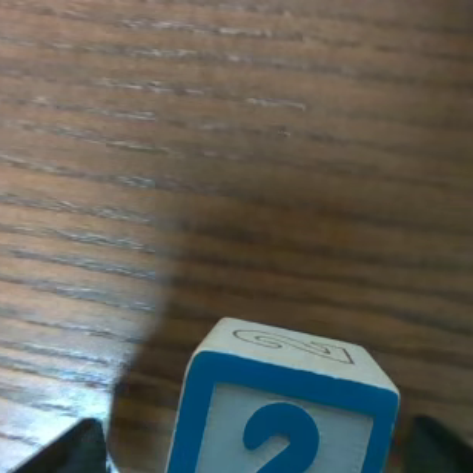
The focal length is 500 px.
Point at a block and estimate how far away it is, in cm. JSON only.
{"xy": [289, 401], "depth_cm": 6.8}
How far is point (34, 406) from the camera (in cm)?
10.4
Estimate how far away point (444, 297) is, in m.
0.098
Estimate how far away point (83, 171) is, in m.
0.100
